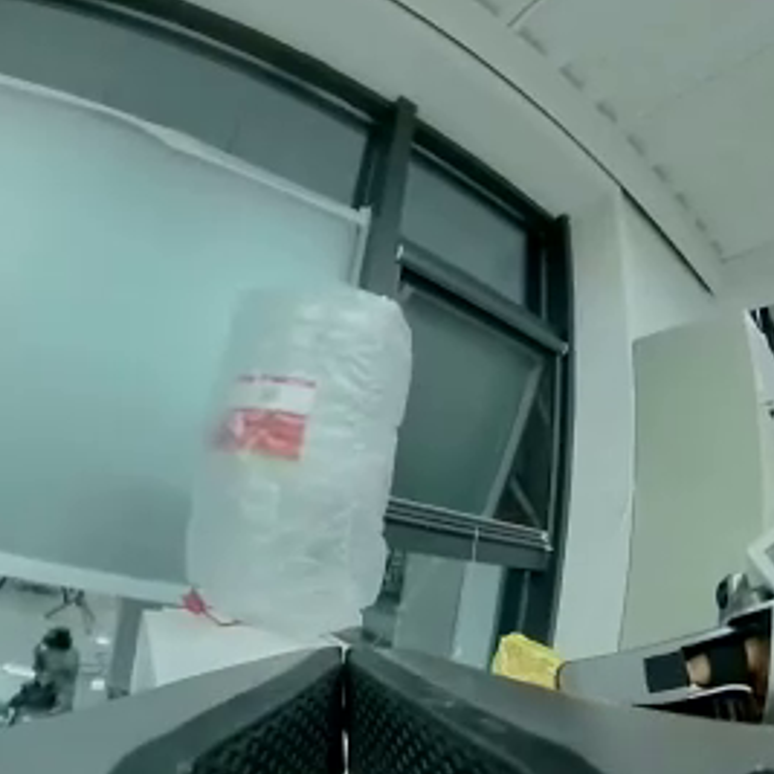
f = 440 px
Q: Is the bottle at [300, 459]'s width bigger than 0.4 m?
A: No
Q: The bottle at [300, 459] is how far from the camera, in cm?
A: Approximately 52.0 cm
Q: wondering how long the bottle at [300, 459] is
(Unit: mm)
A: Approximately 477 mm
